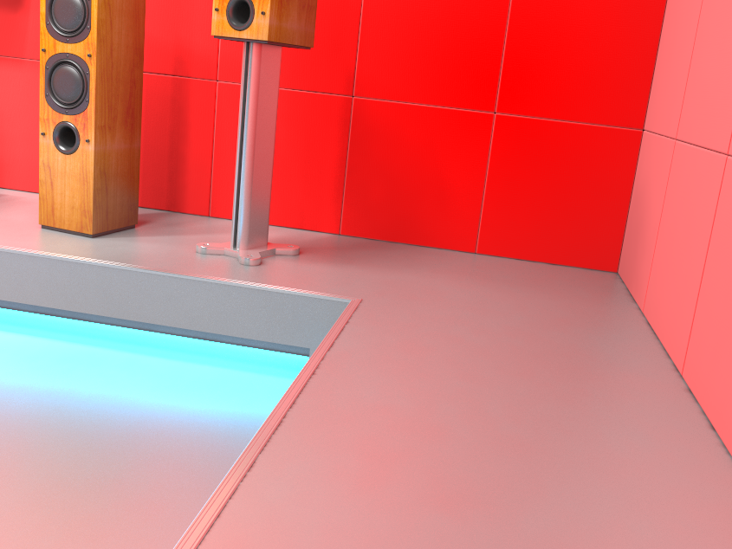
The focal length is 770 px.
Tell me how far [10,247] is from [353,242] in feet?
3.59

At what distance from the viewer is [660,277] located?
2037mm

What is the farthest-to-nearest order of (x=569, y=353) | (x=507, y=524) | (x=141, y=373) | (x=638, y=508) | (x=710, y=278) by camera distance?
(x=141, y=373)
(x=569, y=353)
(x=710, y=278)
(x=638, y=508)
(x=507, y=524)

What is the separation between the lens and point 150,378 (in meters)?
2.03

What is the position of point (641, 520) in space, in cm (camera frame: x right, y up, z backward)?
(40, -36, -111)

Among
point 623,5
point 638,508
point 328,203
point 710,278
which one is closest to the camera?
point 638,508

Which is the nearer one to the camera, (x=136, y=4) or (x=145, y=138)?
(x=136, y=4)

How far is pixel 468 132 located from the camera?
2648 millimetres

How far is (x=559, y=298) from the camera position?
2.27 m

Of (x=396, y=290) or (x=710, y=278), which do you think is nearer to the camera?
(x=710, y=278)

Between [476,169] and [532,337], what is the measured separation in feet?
3.10

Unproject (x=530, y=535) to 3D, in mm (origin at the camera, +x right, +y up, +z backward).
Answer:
(224, -356, -1052)

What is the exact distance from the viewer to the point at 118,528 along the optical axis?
1.40 metres

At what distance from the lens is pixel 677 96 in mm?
2112

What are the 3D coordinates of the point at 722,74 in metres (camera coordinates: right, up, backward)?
(0.81, 0.45, -1.70)

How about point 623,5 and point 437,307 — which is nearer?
point 437,307

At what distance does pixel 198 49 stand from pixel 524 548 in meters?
2.23

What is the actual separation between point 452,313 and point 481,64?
102 centimetres

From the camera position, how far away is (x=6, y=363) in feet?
6.69

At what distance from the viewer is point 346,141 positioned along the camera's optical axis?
2.73 m

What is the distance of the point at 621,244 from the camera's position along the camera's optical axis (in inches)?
104

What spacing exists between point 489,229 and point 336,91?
2.39 feet

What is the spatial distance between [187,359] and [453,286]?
2.61 feet
